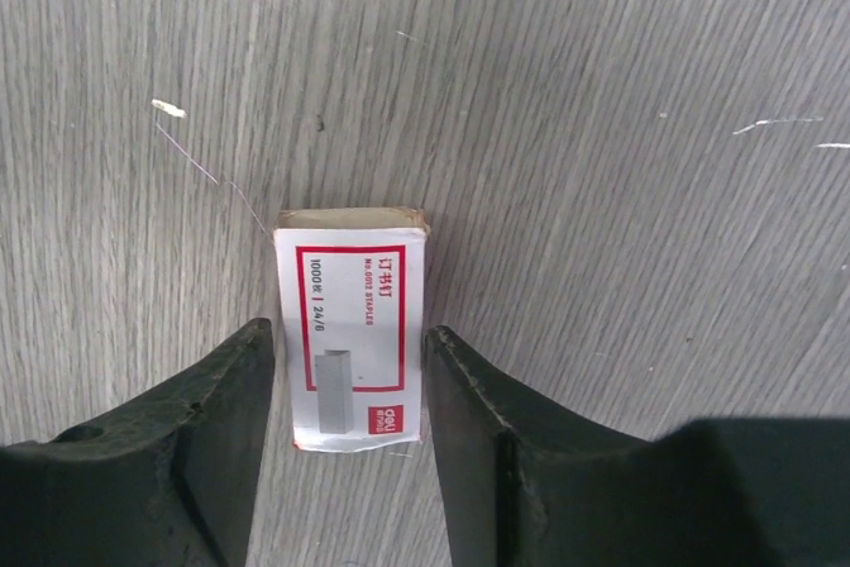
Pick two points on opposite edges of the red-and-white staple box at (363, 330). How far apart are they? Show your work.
Real span ≈ 3.4 cm
Opposite edges: (283, 330), (421, 330)
Span in pixels = 421 - 283 = 138 px
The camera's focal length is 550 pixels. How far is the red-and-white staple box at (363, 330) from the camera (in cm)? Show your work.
Depth = focal length * real span / span in pixels = 550 * 3.4 / 138 = 13.6 cm
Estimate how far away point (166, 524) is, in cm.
6.4
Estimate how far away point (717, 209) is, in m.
0.14
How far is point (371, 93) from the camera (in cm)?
13.4
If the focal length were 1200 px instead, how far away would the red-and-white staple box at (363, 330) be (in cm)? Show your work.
Depth = focal length * real span / span in pixels = 1200 * 3.4 / 138 = 29.6 cm
